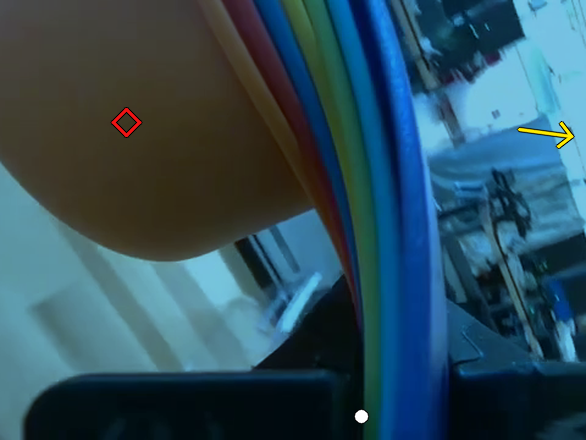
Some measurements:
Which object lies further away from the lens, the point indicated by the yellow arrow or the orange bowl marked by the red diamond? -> point indicated by the yellow arrow
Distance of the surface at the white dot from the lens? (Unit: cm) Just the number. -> 6.1
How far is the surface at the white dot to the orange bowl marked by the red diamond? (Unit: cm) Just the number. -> 6.3
